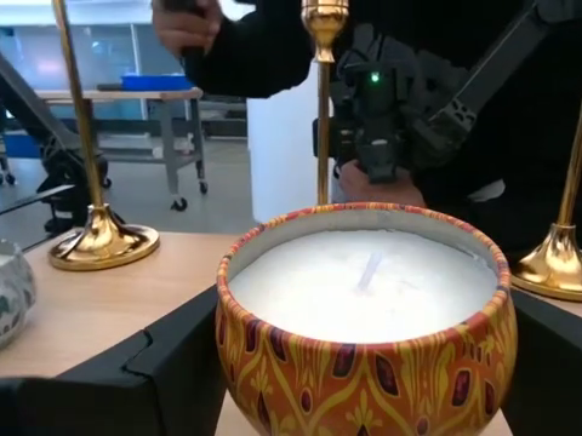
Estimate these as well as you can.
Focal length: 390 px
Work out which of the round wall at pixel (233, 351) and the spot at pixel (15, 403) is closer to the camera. the spot at pixel (15, 403)
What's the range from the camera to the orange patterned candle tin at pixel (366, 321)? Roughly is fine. 76 millimeters
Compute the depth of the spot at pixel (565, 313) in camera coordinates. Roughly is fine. 76 millimeters
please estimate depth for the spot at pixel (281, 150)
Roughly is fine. 2496 millimeters
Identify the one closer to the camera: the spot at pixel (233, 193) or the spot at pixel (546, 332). the spot at pixel (546, 332)
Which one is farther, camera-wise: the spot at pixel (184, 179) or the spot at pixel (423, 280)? the spot at pixel (184, 179)
